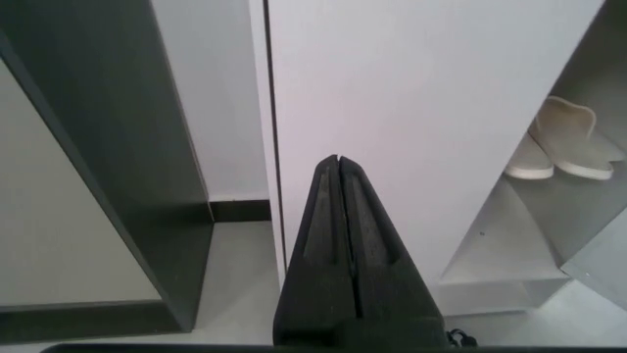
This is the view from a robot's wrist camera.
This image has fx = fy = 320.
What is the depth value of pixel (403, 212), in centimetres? 34.0 centimetres.
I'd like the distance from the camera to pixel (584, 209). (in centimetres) 44.7 centimetres or so.
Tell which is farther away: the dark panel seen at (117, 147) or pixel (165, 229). Pixel (165, 229) is further away.
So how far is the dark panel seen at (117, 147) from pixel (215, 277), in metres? 0.356 metres or so.
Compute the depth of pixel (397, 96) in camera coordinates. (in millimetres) Around 241 millimetres.
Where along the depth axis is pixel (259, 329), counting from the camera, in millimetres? It's roughly 548 millimetres from the lens.
